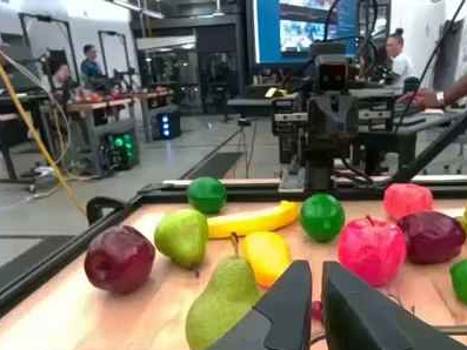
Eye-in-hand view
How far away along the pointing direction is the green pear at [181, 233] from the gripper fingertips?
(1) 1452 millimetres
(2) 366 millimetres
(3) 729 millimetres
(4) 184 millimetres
(2) 366 millimetres
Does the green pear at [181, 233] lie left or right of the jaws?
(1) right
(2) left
(2) left
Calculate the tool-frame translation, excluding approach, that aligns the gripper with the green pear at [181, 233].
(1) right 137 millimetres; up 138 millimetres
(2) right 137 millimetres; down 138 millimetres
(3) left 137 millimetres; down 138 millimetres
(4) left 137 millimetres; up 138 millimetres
(3) left 137 millimetres; down 138 millimetres
